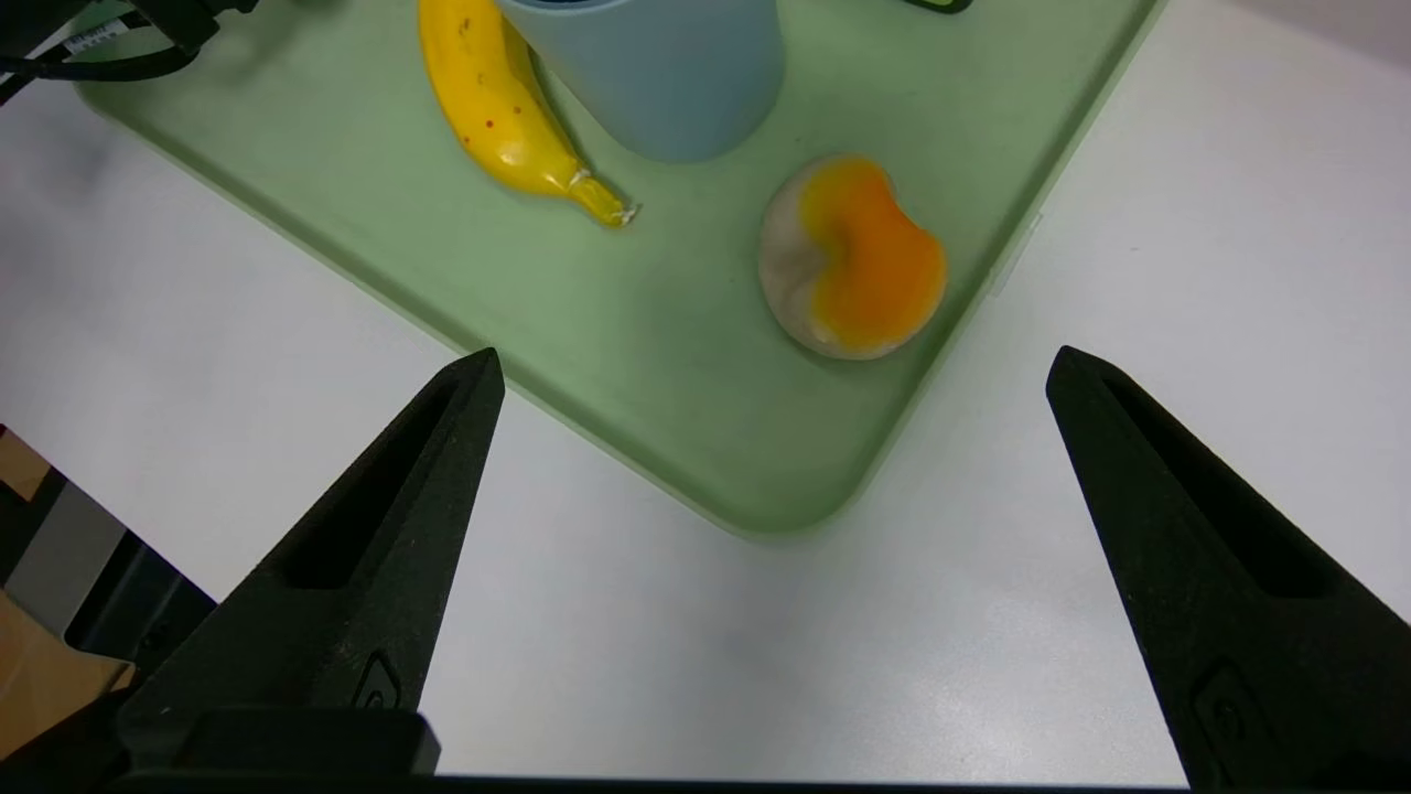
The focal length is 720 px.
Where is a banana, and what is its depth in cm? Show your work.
Position in the image: (487, 89)
Opposite edges: (465, 150), (544, 98)
Size in the image = √((544 − 465)² + (150 − 98)²) = 95 px
Physical size ≈ 3.2 cm
Distance from the camera = focal length × physical size / size in the image = 720 × 3.2 / 95 = 24.3 cm
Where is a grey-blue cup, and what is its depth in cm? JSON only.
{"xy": [668, 64], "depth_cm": 18.0}
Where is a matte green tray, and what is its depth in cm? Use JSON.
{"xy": [644, 345], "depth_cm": 25.3}
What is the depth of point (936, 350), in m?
0.234
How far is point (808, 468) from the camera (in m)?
0.239
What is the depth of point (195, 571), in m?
0.286
